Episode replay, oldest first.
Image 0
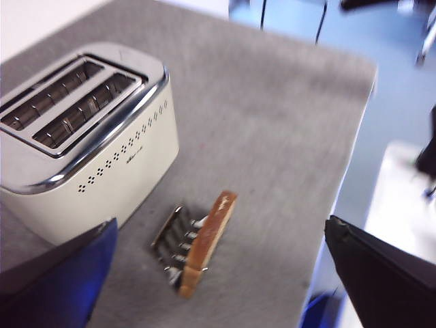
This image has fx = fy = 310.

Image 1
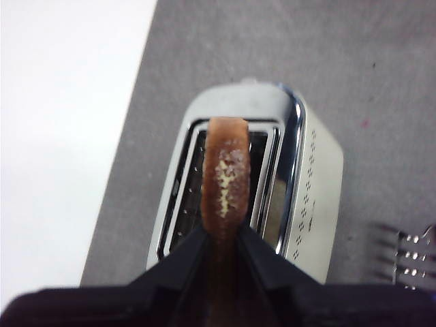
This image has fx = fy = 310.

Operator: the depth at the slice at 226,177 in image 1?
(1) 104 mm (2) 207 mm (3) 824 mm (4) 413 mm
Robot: (1) 104 mm
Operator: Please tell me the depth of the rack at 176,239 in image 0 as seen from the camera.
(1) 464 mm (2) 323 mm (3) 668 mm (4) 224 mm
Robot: (1) 464 mm
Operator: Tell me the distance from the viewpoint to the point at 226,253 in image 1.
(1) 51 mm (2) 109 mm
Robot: (2) 109 mm
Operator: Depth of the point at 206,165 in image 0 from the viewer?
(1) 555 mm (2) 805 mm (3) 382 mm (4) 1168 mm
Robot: (1) 555 mm
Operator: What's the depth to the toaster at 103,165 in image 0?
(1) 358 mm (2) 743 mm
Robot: (1) 358 mm
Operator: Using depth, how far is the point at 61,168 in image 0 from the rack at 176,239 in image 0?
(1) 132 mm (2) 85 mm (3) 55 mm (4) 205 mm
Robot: (4) 205 mm
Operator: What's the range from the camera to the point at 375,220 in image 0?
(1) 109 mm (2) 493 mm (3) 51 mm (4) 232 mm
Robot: (2) 493 mm
